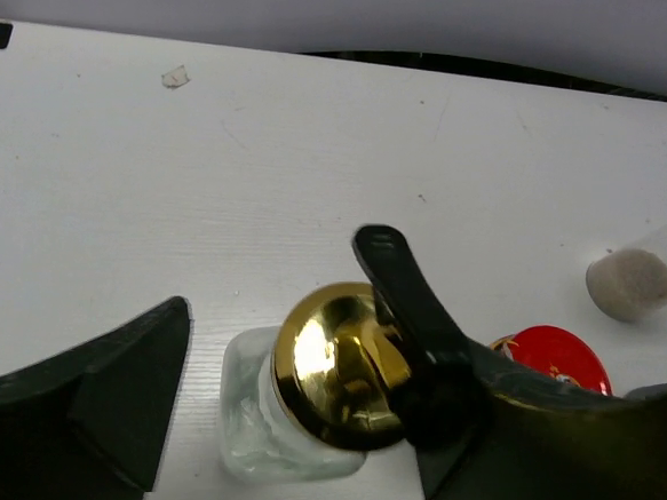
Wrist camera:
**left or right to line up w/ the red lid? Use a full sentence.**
With respect to the fingers, the red lid is located on the right.

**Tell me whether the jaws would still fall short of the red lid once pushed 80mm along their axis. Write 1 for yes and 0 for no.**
0

